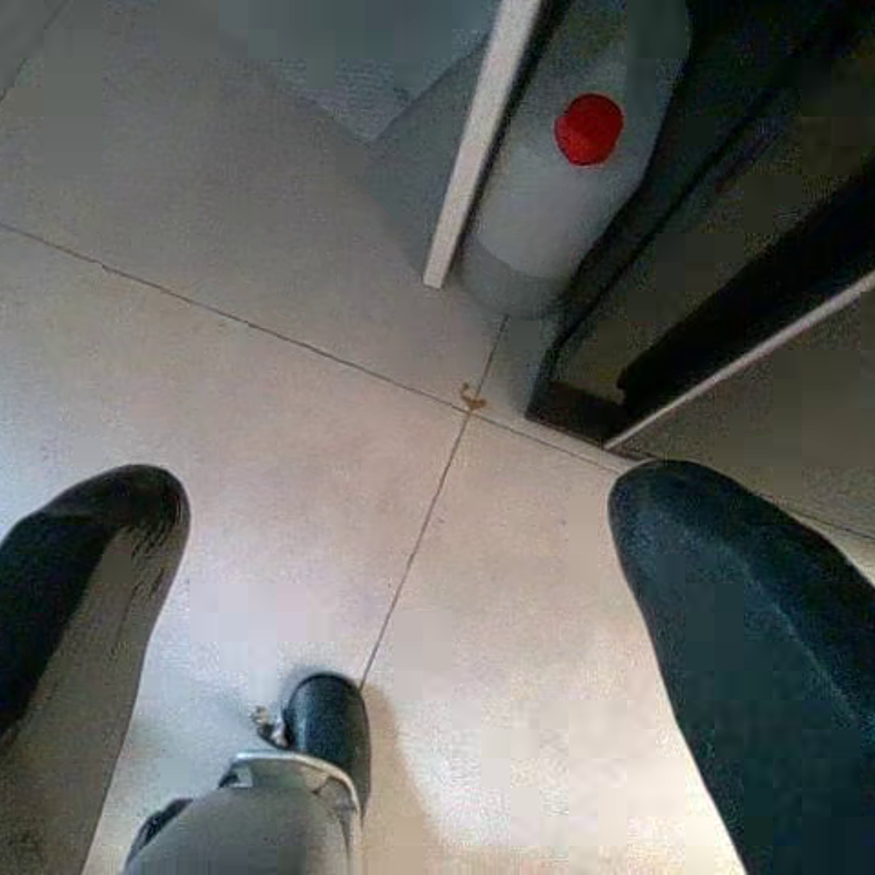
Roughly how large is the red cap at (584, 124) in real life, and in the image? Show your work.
Physical size ≈ 4.3 cm
Edge pixels: (566, 106), (612, 153)
Size in the image = √((612 − 566)² + (153 − 106)²) = 66 px
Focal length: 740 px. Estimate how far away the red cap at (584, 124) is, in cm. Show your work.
Distance from the camera = focal length × physical size / size in the image = 740 × 4.3 / 66 = 48.2 cm
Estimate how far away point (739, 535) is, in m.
0.08
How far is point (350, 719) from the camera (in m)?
0.57
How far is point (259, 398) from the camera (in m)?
0.68
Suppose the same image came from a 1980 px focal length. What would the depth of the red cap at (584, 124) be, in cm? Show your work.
Distance from the camera = focal length × physical size / size in the image = 1980 × 4.3 / 66 = 129.0 cm
